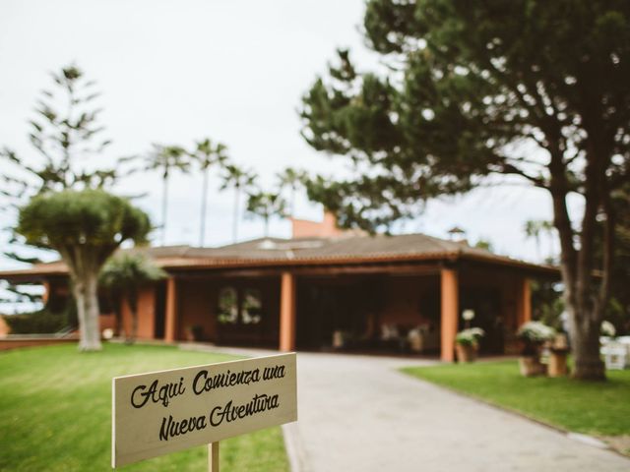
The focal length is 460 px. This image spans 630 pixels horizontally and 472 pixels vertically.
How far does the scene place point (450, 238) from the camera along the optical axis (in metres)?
19.5

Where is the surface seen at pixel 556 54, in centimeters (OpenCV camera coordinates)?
(348, -262, 662)

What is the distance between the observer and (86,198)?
40.3ft

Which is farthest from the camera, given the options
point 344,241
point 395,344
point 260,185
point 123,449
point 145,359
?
point 260,185

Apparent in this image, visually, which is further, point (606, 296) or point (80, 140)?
point (80, 140)

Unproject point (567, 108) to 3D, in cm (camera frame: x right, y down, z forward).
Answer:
(499, -252, 909)

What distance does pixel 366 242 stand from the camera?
65.9ft

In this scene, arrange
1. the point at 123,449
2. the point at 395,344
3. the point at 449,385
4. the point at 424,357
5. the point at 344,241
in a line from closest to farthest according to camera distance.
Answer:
the point at 123,449, the point at 449,385, the point at 424,357, the point at 395,344, the point at 344,241

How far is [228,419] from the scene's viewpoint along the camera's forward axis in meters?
2.51

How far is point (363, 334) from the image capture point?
1836 cm

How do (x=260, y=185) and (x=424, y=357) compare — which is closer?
(x=424, y=357)

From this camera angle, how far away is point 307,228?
1040 inches

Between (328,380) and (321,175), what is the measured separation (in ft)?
14.8

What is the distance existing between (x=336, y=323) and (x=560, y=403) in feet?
38.9

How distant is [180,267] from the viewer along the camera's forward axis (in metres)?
18.0

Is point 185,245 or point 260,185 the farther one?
point 260,185

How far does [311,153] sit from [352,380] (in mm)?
5146

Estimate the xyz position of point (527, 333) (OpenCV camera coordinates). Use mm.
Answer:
(4799, 2216, 10406)

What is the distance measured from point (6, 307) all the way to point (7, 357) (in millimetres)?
12683

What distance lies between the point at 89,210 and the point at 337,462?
10190 mm

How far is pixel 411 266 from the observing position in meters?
14.4

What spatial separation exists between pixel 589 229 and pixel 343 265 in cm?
768

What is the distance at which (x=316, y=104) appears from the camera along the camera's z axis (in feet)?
31.4
